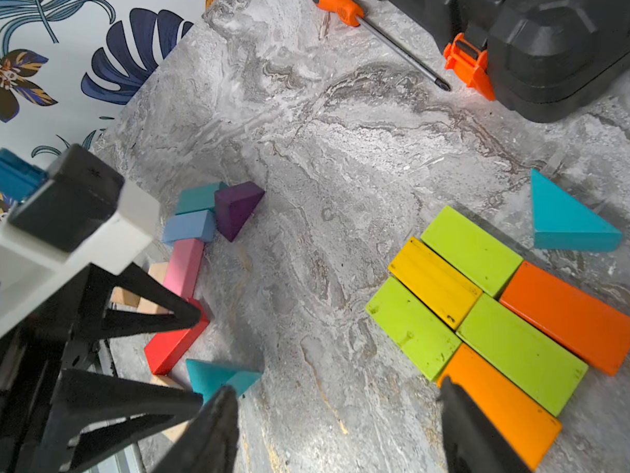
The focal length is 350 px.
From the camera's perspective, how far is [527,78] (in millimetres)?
199

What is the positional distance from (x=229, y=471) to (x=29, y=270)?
5.77 inches

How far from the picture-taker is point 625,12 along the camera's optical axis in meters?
0.169

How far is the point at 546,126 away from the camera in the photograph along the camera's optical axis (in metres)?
0.238

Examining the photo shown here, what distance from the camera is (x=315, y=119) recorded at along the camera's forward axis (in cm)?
35.9

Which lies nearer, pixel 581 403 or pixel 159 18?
pixel 581 403

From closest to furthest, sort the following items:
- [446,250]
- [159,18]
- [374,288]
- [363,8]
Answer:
1. [446,250]
2. [374,288]
3. [363,8]
4. [159,18]

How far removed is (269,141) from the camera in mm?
380

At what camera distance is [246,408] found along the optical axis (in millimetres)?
283

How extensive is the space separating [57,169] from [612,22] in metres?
0.284

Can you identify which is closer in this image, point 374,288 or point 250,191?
point 374,288

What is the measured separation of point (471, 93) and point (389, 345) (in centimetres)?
20.3

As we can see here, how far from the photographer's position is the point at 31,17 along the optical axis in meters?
0.516

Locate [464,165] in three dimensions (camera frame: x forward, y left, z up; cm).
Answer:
(26.0, -11.6, 5.2)

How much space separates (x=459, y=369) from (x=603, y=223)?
0.362ft

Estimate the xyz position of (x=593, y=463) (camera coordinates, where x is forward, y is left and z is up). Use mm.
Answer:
(175, -142, -107)

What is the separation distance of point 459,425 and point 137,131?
1.877 ft

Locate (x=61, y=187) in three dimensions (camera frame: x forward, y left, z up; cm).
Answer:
(15.4, 10.6, 2.0)

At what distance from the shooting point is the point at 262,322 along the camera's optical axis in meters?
0.303

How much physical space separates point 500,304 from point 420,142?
5.51 inches

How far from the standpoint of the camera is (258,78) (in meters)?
0.433

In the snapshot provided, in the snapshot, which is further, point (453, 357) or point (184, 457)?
point (453, 357)

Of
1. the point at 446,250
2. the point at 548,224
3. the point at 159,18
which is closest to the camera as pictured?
the point at 548,224
